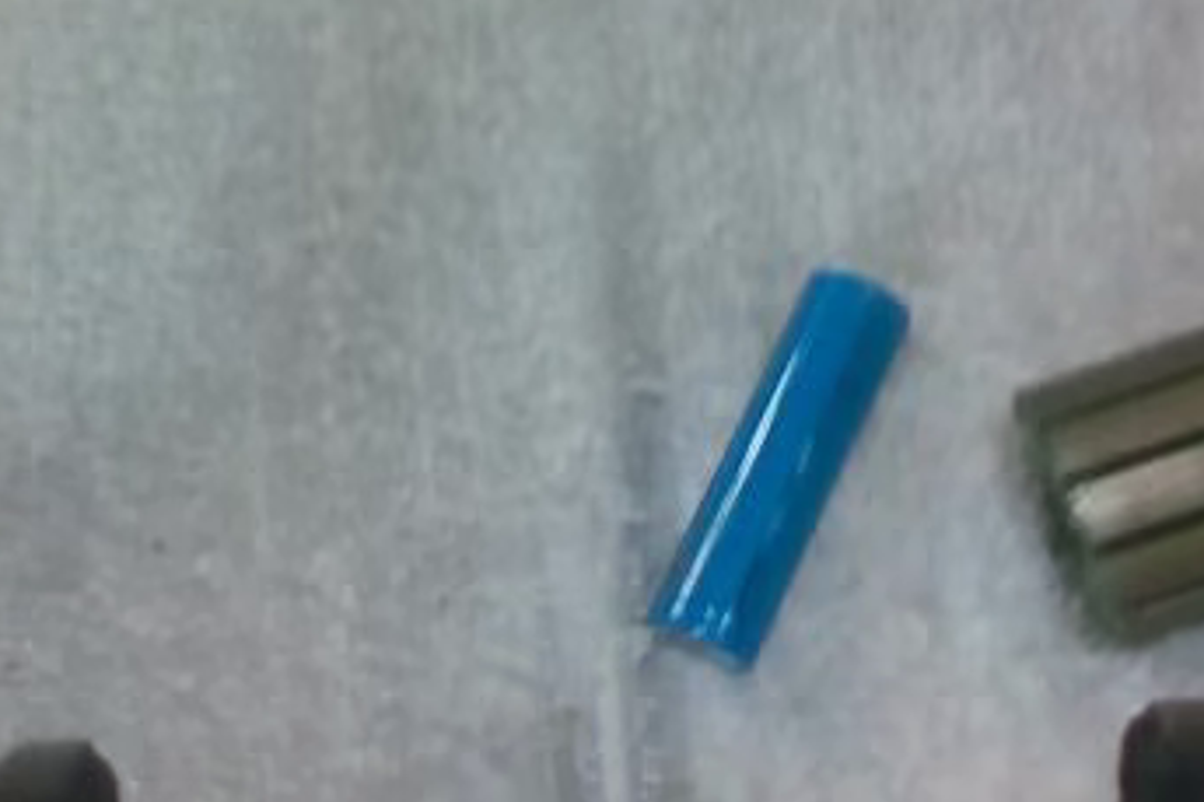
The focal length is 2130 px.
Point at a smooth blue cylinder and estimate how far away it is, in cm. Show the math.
Position in the image: (778, 471)
Edge pixels: (696, 645), (869, 282)
Size in the image = sqrt((869 - 696)^2 + (645 - 282)^2) = 402 px
True size: about 6.5 cm
Depth = focal length * true size / size in the image = 2130 * 6.5 / 402 = 34.4 cm
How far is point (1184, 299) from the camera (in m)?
0.345
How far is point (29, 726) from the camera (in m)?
0.358
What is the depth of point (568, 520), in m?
0.352
